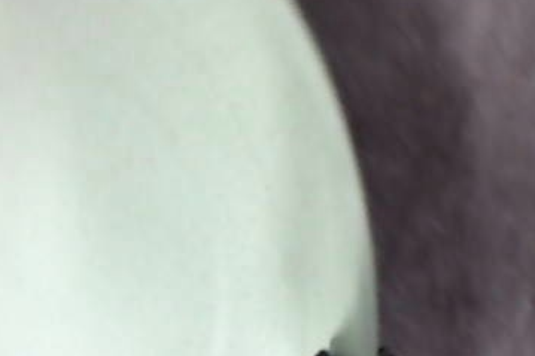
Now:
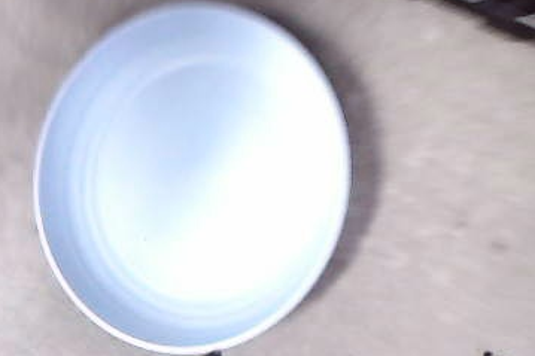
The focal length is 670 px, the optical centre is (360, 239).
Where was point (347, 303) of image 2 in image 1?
out of view
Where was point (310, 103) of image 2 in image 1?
out of view
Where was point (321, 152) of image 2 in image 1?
out of view
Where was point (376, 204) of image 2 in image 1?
out of view
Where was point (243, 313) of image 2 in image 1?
out of view
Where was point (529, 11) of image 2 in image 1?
out of view
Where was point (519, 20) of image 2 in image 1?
out of view
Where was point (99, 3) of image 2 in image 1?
out of view
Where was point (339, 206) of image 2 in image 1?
out of view
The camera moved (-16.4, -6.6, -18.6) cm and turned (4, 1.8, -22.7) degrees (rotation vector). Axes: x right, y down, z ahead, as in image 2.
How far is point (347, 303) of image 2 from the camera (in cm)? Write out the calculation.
In image 1: out of view, so can't triangulate
Depth by eye: about 37.9 cm
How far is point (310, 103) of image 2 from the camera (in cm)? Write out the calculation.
In image 1: out of view, so can't triangulate
Depth by eye: about 37.9 cm
